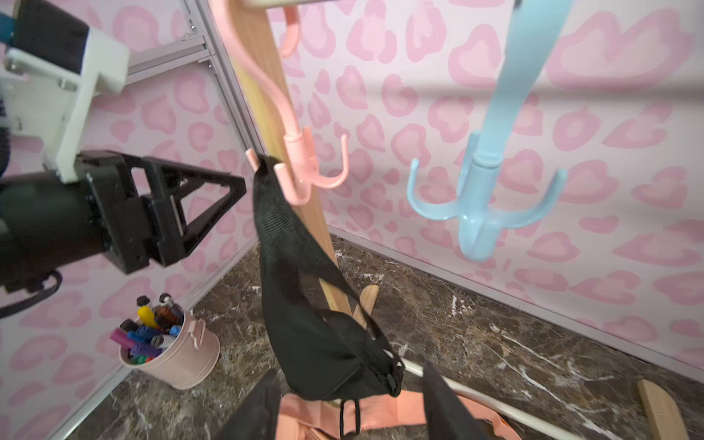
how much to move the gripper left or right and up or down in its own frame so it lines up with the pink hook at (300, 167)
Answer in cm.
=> 4 cm left, 5 cm up
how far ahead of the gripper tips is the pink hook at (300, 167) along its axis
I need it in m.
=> 0.10 m
